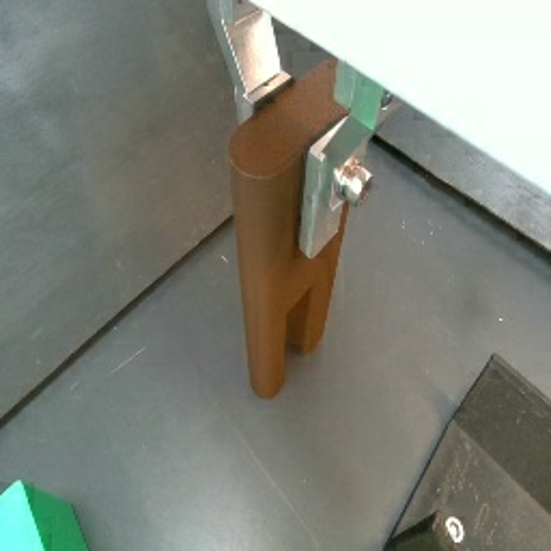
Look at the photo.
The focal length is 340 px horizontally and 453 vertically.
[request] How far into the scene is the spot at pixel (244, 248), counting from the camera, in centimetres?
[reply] 14.8 centimeters
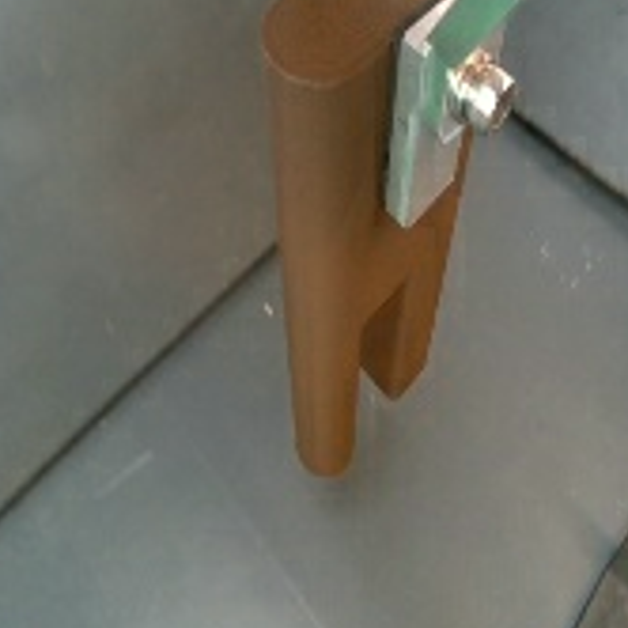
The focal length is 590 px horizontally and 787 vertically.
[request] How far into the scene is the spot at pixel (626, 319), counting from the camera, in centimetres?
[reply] 31.6 centimeters
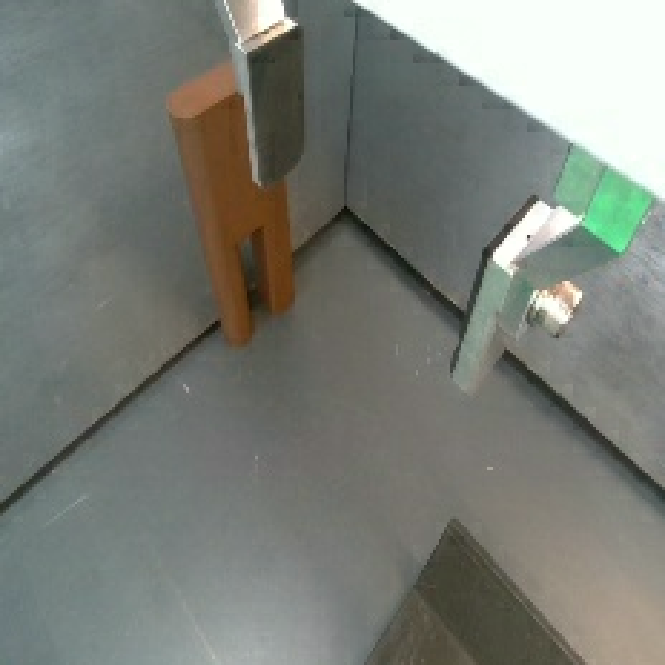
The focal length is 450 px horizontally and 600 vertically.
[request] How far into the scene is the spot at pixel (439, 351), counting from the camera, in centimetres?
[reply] 34.7 centimeters
